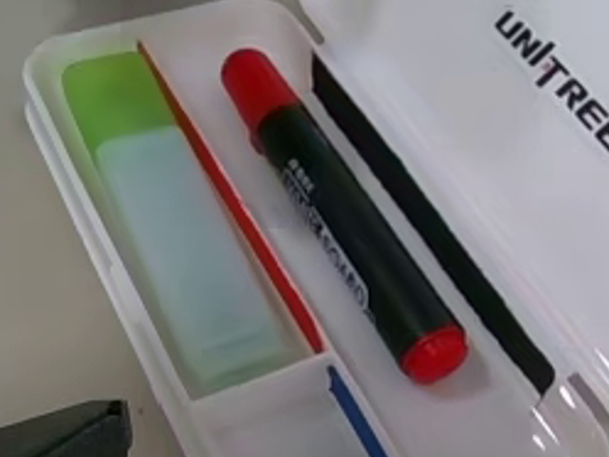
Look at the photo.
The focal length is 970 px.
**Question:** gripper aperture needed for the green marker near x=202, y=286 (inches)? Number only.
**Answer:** 1.1

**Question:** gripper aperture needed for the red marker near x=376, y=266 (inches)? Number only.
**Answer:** 0.7

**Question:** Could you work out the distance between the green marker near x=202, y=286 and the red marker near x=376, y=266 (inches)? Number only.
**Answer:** 1.9

